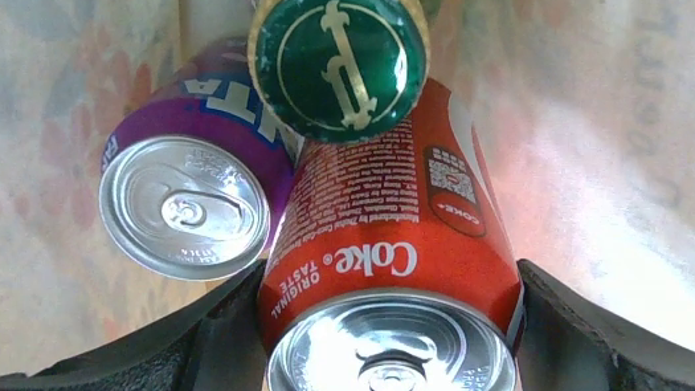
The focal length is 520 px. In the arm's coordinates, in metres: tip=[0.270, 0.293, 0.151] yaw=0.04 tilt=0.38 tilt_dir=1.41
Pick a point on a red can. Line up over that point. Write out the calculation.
Red can: at (392, 294)
Going straight down, the gripper lands at: (392, 265)
Offset right in the image ≈ -0.002 m
Offset up in the image ≈ 0.022 m (measured in the arm's xy plane; from this camera angle, the point appears below the landing spot)
Image right, in the arm's axes = (cos(yaw), sin(yaw)) = (cos(0.04), sin(0.04)) = (0.999, 0.040)
Image up, in the arm's axes = (-sin(yaw), cos(yaw)) = (-0.040, 0.999)
Move = offset right * image right + offset up * image up = -0.002 * (0.999, 0.040) + 0.022 * (-0.040, 0.999) = (-0.003, 0.022) m
Target = tip + move = (0.270, 0.293) + (-0.003, 0.022) = (0.267, 0.315) m
Length of the move = sqrt((-0.003)^2 + 0.022^2) = 0.022 m
Lined up before moving (within 0.02 m)? 0.022 >= 0.02, so no
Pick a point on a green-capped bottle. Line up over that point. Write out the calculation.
Green-capped bottle: at (342, 1)
Going straight down, the gripper lands at: (392, 265)
Offset right in the image ≈ -0.009 m
Offset up in the image ≈ 0.077 m
Image right, in the arm's axes = (cos(yaw), sin(yaw)) = (cos(0.04), sin(0.04)) = (0.999, 0.040)
Image up, in the arm's axes = (-sin(yaw), cos(yaw)) = (-0.040, 0.999)
Move = offset right * image right + offset up * image up = -0.009 * (0.999, 0.040) + 0.077 * (-0.040, 0.999) = (-0.012, 0.077) m
Target = tip + move = (0.270, 0.293) + (-0.012, 0.077) = (0.258, 0.370) m
Length of the move = sqrt((-0.012)^2 + 0.077^2) = 0.078 m
Lined up before moving (within 0.02 m)? 0.078 >= 0.02, so no
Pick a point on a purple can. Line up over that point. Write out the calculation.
Purple can: at (197, 167)
Going straight down, the gripper lands at: (392, 265)
Offset right in the image ≈ -0.057 m
Offset up in the image ≈ 0.021 m
Image right, in the arm's axes = (cos(yaw), sin(yaw)) = (cos(0.04), sin(0.04)) = (0.999, 0.040)
Image up, in the arm's axes = (-sin(yaw), cos(yaw)) = (-0.040, 0.999)
Move = offset right * image right + offset up * image up = -0.057 * (0.999, 0.040) + 0.021 * (-0.040, 0.999) = (-0.058, 0.019) m
Target = tip + move = (0.270, 0.293) + (-0.058, 0.019) = (0.212, 0.312) m
Length of the move = sqrt((-0.058)^2 + 0.019^2) = 0.061 m
Lined up before moving (within 0.02 m)? 0.061 >= 0.02, so no
